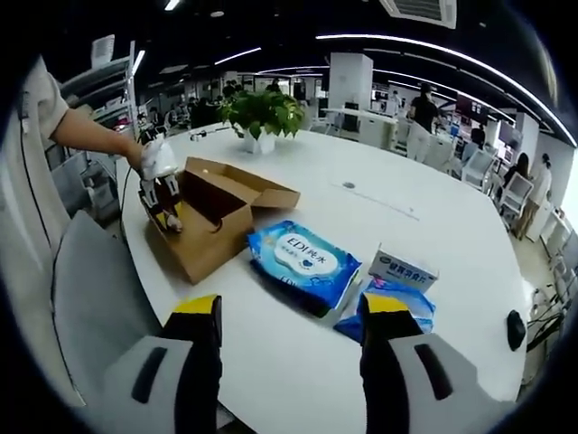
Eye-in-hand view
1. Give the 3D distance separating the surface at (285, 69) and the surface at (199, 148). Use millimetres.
5704 millimetres
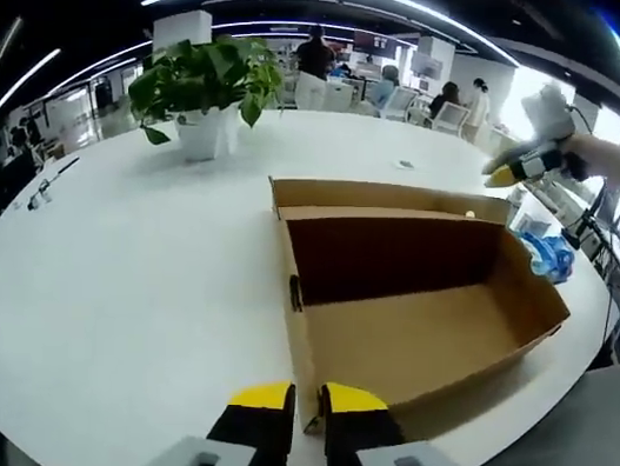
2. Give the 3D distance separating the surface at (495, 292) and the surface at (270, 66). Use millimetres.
610 millimetres
